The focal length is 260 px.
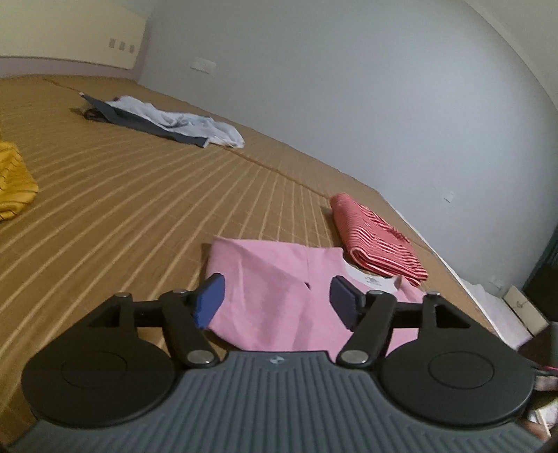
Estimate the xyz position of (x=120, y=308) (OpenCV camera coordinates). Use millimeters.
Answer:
(-60, 34, 82)

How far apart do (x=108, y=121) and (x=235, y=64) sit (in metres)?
1.28

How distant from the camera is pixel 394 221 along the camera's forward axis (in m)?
1.11

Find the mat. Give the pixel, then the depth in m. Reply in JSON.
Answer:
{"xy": [140, 209], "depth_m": 0.339}

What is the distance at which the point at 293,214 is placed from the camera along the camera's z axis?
0.60 metres

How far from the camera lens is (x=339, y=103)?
1627mm

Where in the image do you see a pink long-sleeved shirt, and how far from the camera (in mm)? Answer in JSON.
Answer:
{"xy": [279, 289], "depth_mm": 296}

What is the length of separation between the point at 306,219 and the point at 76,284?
19.60 inches

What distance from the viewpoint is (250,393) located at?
0.05m

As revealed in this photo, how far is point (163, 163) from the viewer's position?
515 millimetres

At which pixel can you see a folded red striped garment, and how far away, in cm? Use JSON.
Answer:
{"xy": [377, 240], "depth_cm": 56.2}

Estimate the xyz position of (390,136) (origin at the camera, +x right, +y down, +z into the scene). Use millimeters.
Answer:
(795, -592, 1678)

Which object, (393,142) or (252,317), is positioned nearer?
(252,317)

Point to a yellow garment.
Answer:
[12, 185]

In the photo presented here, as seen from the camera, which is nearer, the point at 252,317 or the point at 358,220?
the point at 252,317

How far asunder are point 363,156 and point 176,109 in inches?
49.26

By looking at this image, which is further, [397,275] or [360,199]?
[360,199]

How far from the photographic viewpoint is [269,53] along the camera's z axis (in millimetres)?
1534

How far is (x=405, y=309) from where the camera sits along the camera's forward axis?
0.09m

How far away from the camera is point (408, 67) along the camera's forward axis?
1472mm

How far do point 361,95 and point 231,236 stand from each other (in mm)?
1615
